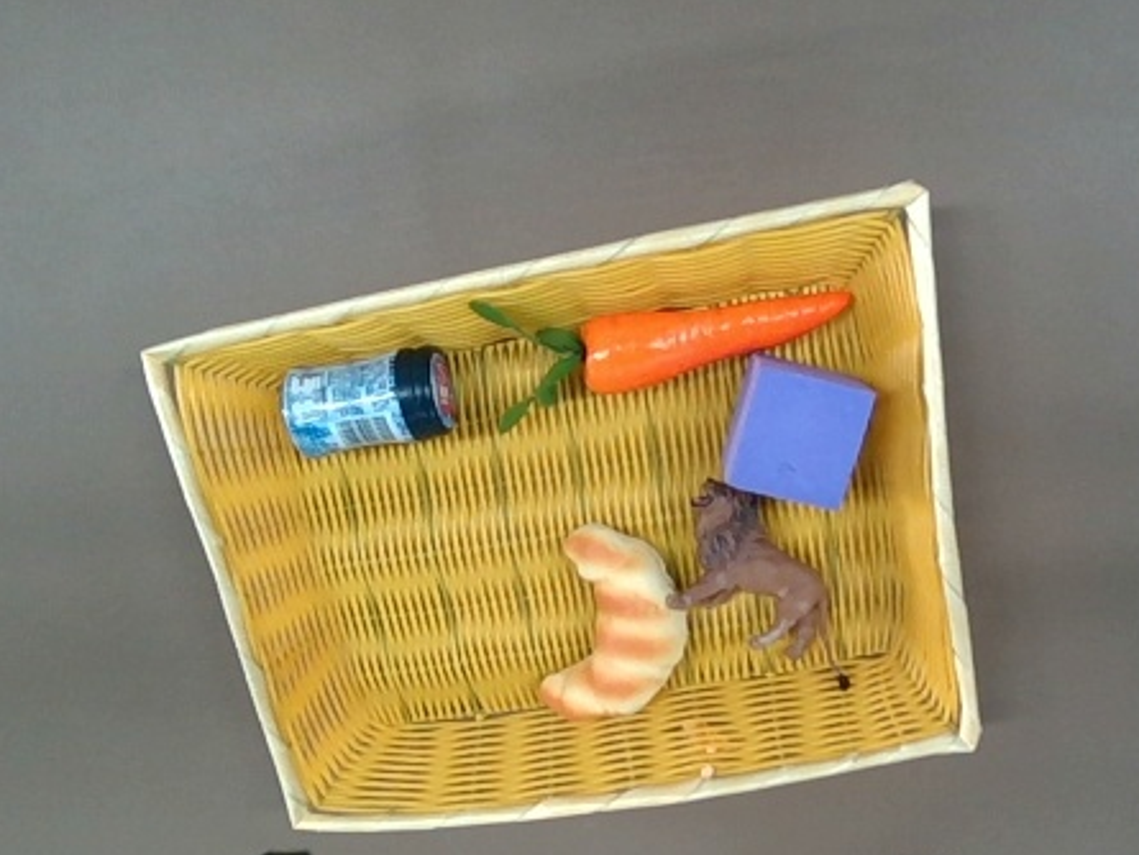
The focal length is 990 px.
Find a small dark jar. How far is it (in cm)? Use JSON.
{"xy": [362, 398], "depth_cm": 50.2}
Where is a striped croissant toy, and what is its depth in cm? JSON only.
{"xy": [615, 620], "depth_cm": 54.7}
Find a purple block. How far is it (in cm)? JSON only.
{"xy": [794, 431], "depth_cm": 48.7}
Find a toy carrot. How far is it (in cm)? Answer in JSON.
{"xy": [702, 339], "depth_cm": 50.6}
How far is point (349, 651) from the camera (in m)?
0.594
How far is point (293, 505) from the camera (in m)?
0.563
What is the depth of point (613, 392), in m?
0.517
